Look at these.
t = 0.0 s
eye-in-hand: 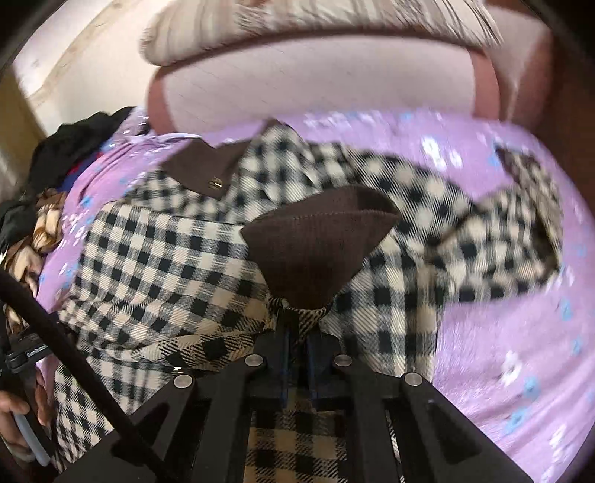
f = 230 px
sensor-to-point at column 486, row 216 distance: 13 centimetres
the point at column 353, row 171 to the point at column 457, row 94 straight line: 36 centimetres
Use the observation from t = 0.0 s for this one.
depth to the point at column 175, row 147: 39 centimetres
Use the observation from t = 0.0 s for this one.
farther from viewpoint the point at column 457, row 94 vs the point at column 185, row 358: The point at column 457, row 94
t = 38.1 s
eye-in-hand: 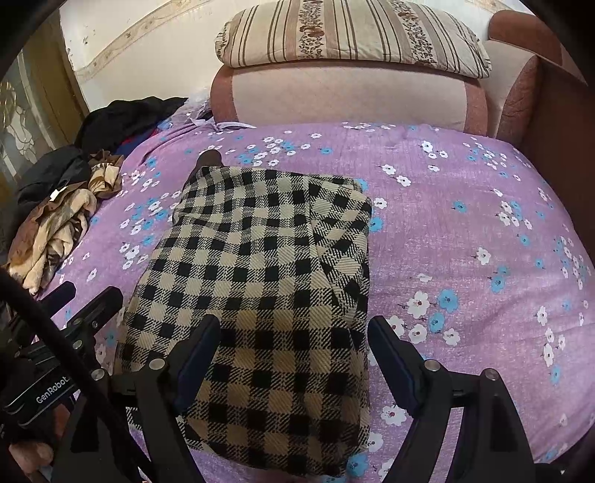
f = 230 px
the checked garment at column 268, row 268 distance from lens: 19 centimetres
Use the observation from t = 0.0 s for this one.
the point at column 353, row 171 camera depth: 20 centimetres
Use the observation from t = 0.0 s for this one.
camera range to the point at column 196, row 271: 17 centimetres
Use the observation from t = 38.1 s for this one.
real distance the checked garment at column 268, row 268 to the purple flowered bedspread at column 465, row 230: 26 centimetres
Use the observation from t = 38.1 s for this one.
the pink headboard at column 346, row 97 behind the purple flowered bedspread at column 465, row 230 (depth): 22 centimetres
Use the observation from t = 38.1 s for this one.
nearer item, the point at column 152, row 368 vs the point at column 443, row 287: The point at column 152, row 368
